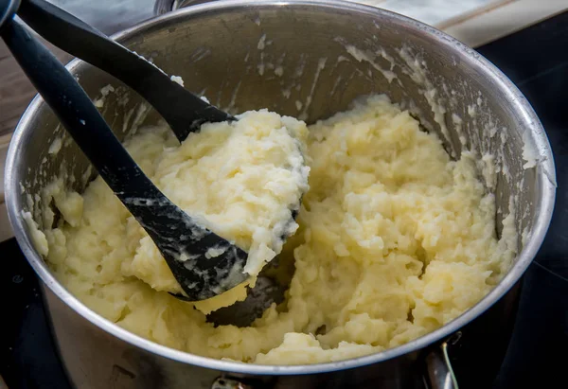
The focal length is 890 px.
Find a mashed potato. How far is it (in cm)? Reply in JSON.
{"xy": [344, 239], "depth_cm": 38.2}
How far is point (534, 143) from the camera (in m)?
0.346
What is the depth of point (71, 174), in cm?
39.2
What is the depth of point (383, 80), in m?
0.427
